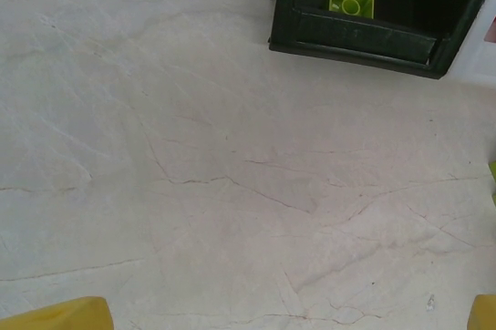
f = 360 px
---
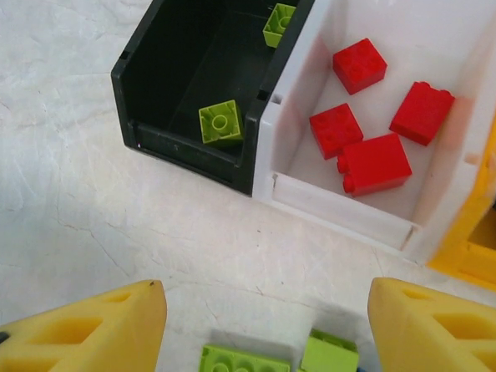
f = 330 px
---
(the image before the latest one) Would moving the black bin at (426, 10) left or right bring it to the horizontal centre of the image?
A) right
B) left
B) left
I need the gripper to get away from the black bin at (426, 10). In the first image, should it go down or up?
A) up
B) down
B) down
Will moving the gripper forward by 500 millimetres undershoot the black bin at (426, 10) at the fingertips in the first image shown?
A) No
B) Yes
A) No
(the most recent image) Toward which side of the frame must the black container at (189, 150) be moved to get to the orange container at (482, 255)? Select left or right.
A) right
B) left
A) right
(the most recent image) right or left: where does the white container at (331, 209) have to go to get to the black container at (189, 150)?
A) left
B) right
A) left
